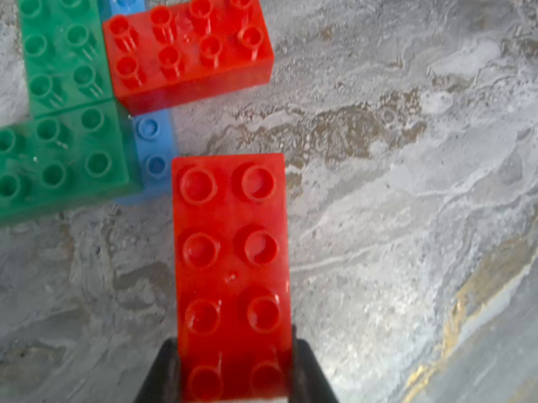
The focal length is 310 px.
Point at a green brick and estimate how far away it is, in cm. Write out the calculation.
Pixel: (63, 12)
Endpoints: (21, 37), (101, 27)
Apparent size = sqrt((101 - 21)**2 + (37 - 27)**2) = 81 px
Real size ~ 3.0 cm
Distance = focal length * real size / apparent size = 310 * 3.0 / 81 = 11.5 cm
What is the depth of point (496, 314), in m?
0.139
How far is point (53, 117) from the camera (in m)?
0.111
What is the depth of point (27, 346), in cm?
13.7
